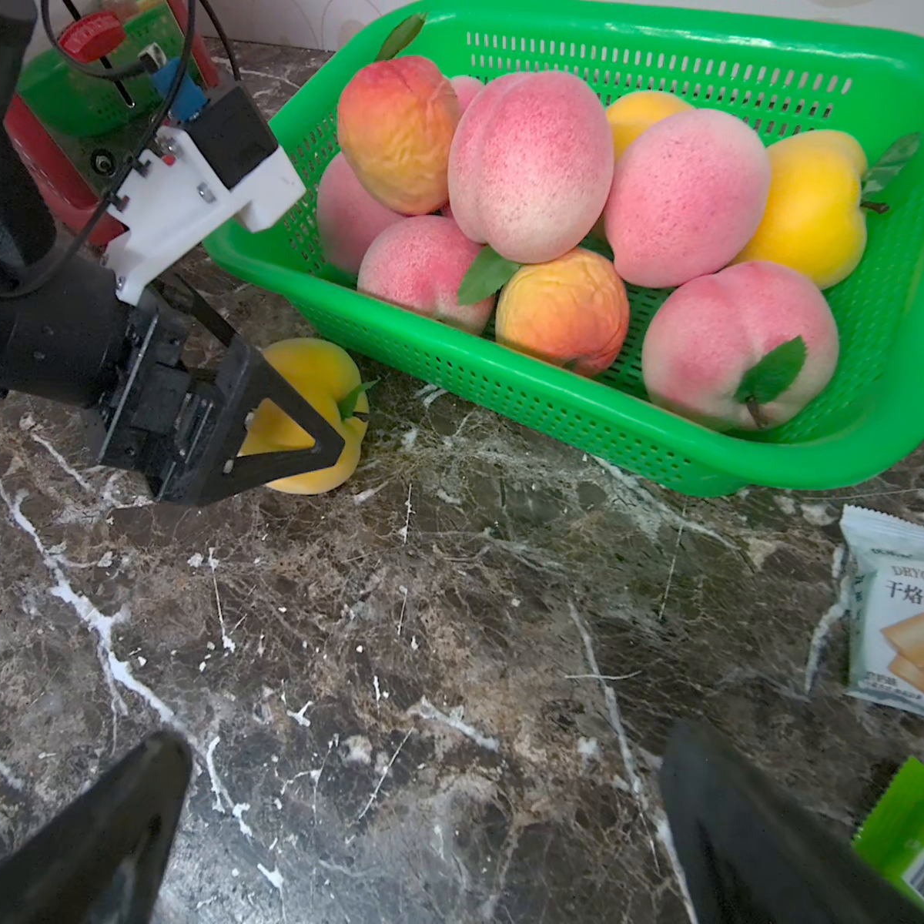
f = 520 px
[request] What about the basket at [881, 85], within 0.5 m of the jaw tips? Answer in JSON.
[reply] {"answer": true}
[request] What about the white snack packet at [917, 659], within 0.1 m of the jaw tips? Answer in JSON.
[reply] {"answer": false}
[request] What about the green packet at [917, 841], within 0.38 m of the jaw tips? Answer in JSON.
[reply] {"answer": true}
